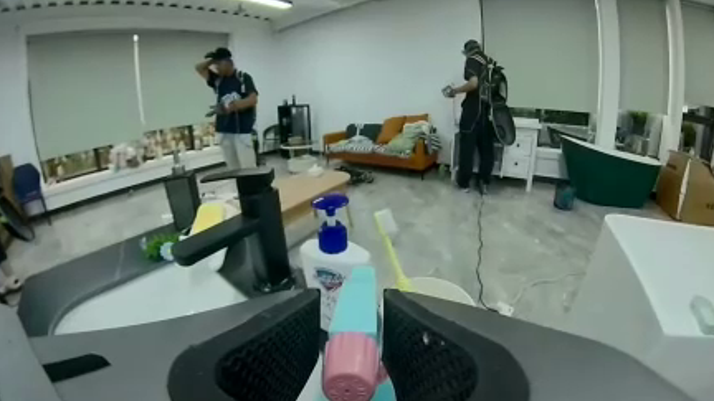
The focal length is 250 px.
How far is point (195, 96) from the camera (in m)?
3.983
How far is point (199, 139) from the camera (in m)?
4.175
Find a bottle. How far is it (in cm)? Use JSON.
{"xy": [329, 256], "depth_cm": 23.0}
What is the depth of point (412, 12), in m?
3.288
